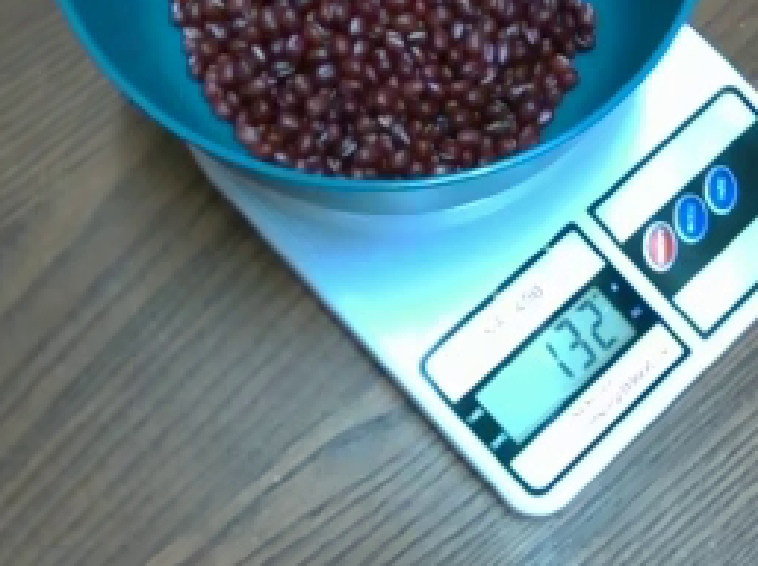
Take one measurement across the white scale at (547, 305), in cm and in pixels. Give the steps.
Physical size ≈ 15.1 cm
Edge pixels: (366, 346), (704, 38)
Size in the image = √((704 - 366)² + (346 - 38)²) = 457 px
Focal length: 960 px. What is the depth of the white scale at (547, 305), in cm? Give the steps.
Depth = focal length × physical size / size in the image = 960 × 15.1 / 457 = 31.7 cm
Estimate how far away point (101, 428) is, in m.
0.30
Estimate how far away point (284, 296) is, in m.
0.31
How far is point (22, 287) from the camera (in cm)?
30.7
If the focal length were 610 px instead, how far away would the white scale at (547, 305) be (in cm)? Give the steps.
Depth = focal length × physical size / size in the image = 610 × 15.1 / 457 = 20.2 cm
